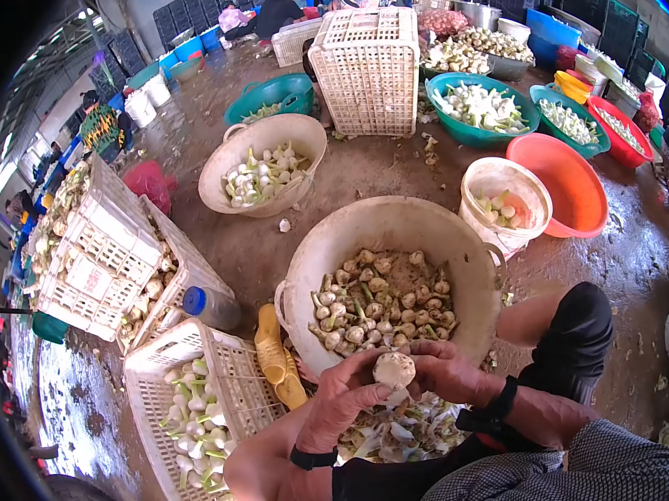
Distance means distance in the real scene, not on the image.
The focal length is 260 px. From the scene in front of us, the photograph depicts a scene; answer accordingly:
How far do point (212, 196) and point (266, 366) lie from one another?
2.179 feet

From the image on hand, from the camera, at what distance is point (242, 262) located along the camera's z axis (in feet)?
2.951

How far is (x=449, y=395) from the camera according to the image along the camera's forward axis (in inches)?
11.45

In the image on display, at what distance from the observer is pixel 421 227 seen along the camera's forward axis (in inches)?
28.32

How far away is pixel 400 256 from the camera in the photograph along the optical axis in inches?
31.08

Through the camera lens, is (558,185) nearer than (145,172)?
Yes

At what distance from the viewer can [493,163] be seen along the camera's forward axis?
62.3 centimetres

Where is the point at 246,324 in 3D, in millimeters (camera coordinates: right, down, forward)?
(-277, 224, 741)

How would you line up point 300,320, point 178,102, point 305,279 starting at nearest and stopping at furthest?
point 300,320 < point 305,279 < point 178,102

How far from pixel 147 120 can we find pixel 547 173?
368.3 cm

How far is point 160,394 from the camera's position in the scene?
0.565 m

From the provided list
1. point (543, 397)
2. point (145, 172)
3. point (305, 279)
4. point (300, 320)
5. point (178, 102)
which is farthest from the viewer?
point (178, 102)

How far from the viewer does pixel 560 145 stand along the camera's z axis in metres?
0.718

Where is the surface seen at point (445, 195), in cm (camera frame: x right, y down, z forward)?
(40.9, -20.7, 87.8)

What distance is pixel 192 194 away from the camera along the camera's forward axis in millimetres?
1182

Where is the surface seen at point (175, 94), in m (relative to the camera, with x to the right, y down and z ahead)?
(-2.264, -2.140, 2.554)

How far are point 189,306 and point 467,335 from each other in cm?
71.9

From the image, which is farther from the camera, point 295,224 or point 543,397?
point 295,224

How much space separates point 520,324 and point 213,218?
3.778 ft

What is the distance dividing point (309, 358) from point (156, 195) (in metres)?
0.913

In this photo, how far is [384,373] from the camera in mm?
279

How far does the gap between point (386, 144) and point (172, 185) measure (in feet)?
3.801

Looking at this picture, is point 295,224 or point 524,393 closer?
point 524,393
